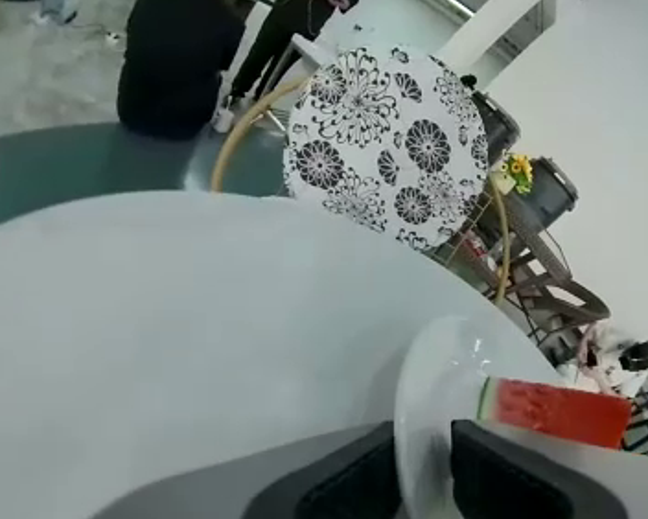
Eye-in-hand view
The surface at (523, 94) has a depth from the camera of 2.163m.
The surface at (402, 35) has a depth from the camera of 4.239m.
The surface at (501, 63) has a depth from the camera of 3.393m.
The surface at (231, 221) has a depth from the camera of 0.143m.
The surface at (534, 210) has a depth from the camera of 1.856m.
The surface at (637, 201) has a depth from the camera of 1.542m.
